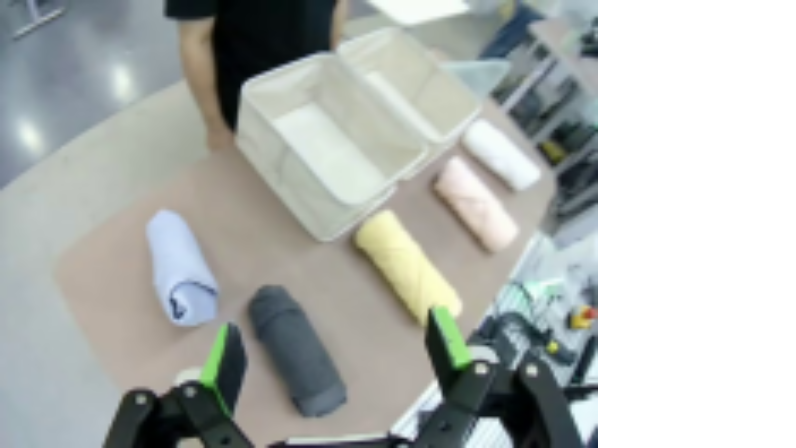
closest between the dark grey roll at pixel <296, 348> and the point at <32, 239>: the dark grey roll at pixel <296, 348>
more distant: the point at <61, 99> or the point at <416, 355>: the point at <61, 99>
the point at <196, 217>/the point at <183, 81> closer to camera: the point at <196, 217>
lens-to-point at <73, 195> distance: 1394 mm
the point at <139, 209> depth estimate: 550 mm
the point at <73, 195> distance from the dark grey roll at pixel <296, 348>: 1477 mm
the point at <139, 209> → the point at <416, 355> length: 555 mm
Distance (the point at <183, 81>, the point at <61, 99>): 789 mm
